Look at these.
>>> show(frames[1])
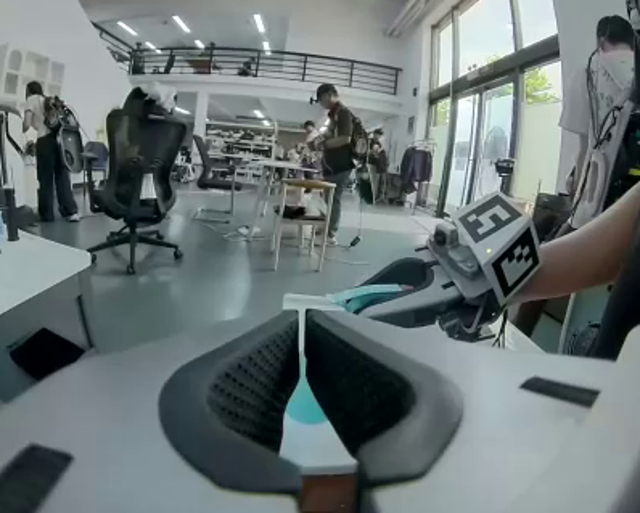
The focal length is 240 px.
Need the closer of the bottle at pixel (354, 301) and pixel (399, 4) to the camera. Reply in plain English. That would be the bottle at pixel (354, 301).
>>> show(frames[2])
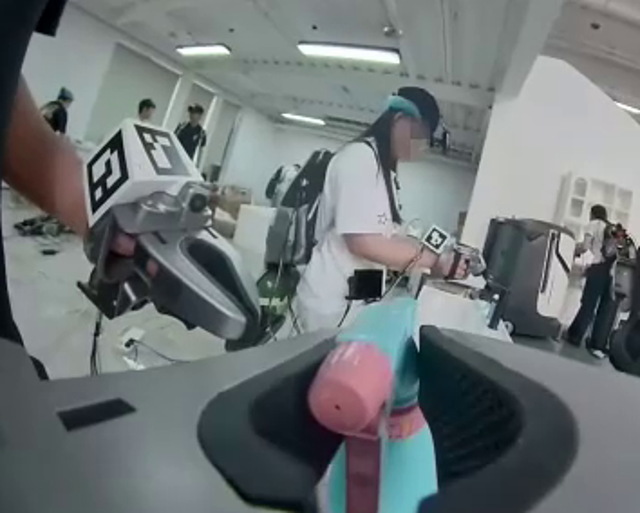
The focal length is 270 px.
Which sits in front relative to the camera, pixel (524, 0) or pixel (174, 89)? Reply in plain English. Pixel (524, 0), by the look of it.
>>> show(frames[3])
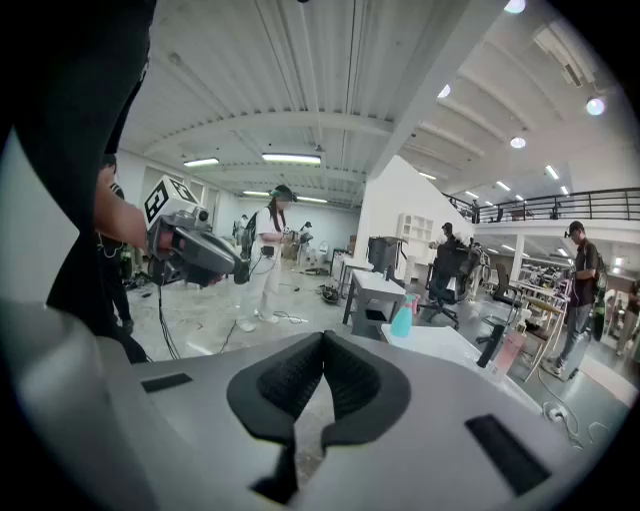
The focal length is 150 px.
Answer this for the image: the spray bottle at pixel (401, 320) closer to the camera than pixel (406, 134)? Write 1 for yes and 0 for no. 1
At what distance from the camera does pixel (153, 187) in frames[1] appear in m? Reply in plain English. About 1.29 m.
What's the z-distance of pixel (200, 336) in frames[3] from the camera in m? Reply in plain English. Around 1.23 m.
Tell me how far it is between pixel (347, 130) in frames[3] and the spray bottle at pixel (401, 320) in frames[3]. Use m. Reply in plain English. 2.79 m or so.
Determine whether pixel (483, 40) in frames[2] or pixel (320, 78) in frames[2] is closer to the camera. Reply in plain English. Pixel (483, 40) in frames[2] is the nearer one.
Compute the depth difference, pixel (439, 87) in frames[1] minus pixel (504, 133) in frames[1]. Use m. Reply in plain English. Roughly 1.23 m.
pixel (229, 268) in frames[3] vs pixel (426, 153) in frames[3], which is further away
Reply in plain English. Pixel (426, 153) in frames[3] is the more distant one.
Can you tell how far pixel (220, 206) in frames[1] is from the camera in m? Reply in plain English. That's 3.32 m.
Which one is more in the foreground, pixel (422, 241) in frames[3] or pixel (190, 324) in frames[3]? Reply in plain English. It's pixel (190, 324) in frames[3].
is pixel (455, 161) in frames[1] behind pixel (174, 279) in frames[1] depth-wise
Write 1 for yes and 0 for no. 1
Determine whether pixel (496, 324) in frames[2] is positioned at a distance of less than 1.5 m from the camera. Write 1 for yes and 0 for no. 1
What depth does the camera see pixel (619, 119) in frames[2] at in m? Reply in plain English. The camera is 1.98 m from pixel (619, 119) in frames[2].
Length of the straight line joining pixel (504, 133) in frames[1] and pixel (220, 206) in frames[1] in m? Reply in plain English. My estimate is 4.45 m.
